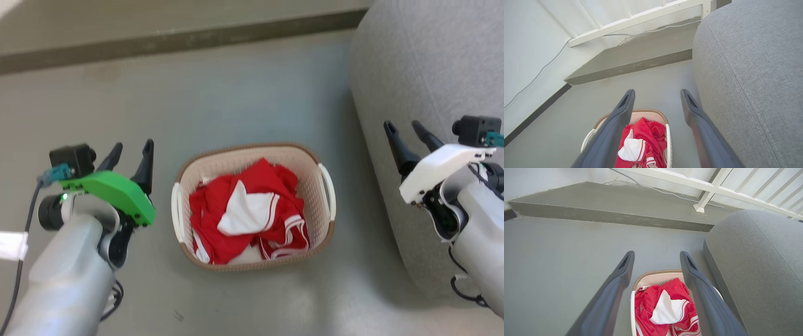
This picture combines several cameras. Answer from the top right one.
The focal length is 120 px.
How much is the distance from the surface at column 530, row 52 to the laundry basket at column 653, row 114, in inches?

The distance is about 31.7 in.

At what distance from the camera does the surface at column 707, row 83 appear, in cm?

Approximately 24.6 cm.

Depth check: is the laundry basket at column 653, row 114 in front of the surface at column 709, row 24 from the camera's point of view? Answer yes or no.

no

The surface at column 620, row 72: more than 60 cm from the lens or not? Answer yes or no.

yes

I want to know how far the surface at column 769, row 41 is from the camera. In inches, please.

Roughly 6.6 in.

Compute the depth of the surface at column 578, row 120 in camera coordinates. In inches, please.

25.5 in, roughly.

